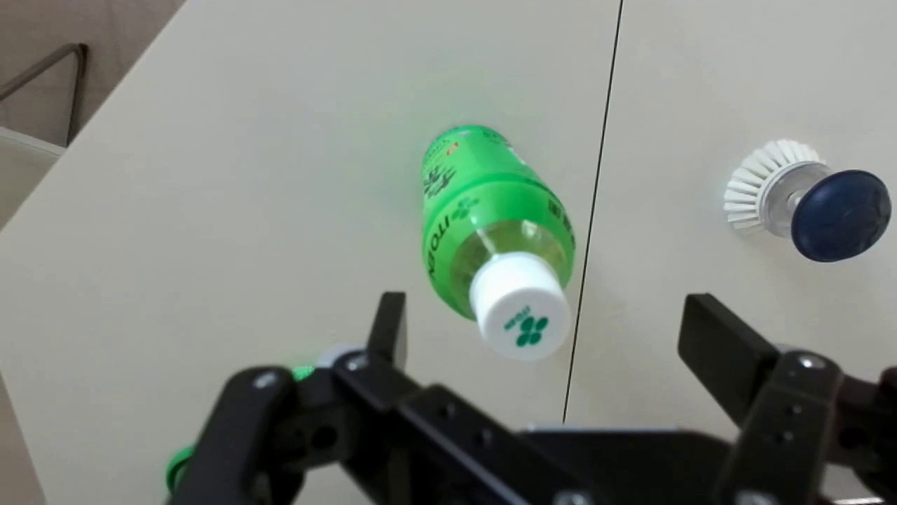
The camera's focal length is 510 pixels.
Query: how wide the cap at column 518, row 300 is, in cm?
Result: roughly 3.1 centimeters
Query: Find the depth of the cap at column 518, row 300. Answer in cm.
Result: Looks like 16.9 centimeters.
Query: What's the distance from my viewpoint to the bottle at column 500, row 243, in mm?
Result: Roughly 195 millimeters from the viewpoint.
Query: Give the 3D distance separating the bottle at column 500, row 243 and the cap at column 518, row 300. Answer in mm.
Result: That's roughly 33 millimeters.
